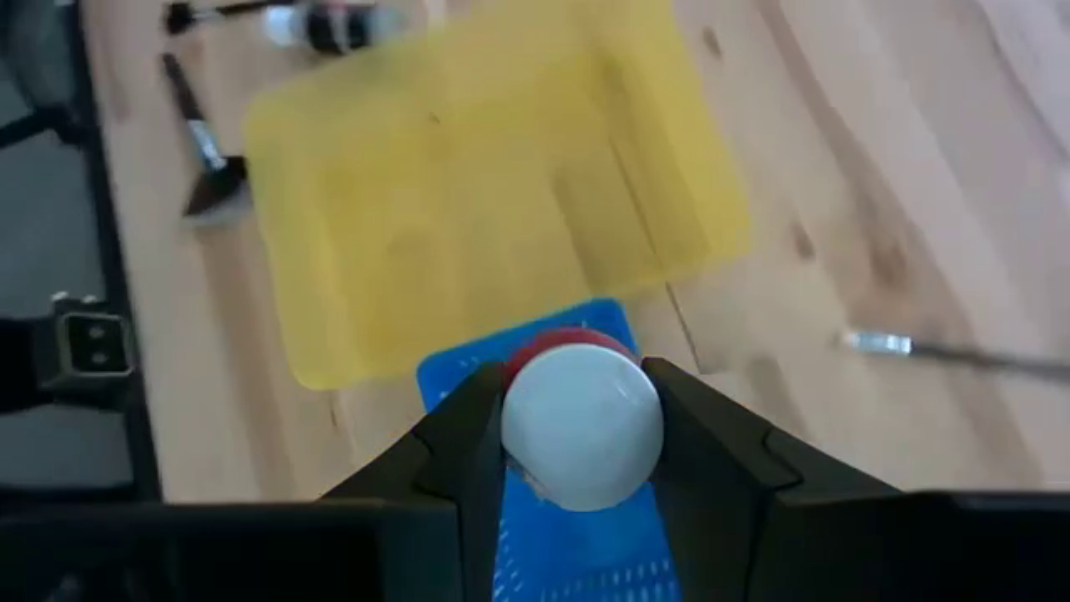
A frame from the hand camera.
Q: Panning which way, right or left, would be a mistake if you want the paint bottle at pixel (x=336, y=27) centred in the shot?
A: right
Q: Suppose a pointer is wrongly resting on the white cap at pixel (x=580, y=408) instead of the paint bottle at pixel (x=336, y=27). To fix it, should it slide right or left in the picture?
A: left
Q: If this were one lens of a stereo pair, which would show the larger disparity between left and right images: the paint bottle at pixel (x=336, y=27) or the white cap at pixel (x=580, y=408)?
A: the white cap
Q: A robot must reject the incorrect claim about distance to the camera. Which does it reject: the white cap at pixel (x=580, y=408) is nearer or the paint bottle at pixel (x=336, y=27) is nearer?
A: the paint bottle is nearer
